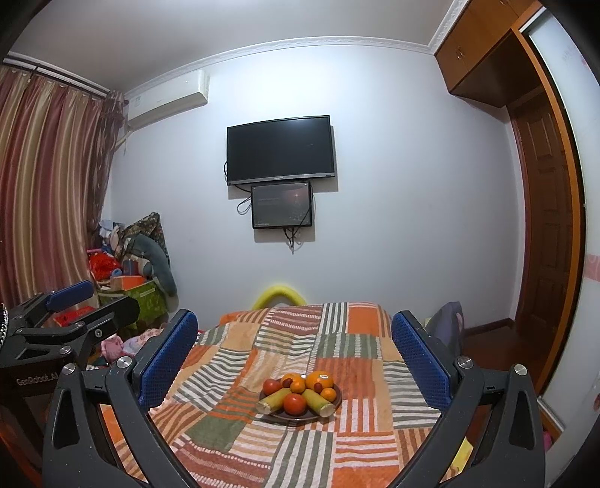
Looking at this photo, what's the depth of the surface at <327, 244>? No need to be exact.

61 inches

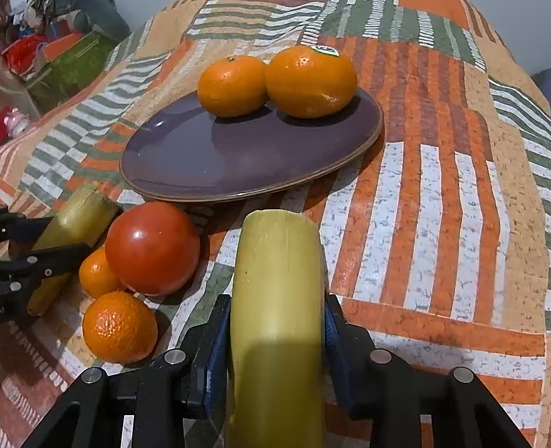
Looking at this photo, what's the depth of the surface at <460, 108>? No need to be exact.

7 inches

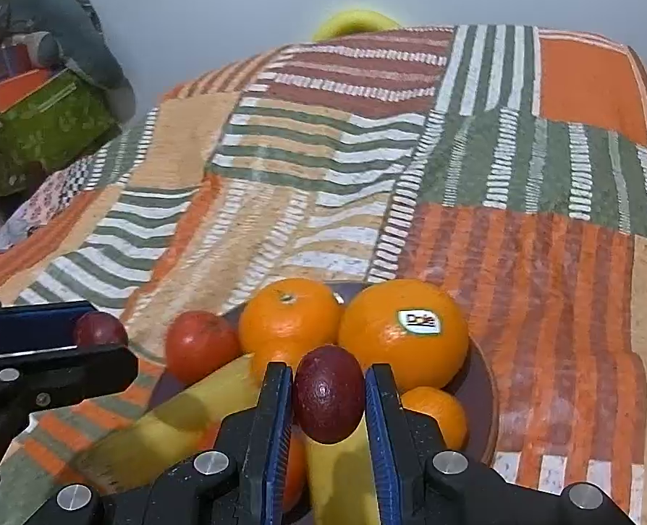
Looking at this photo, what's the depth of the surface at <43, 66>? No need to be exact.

47 inches

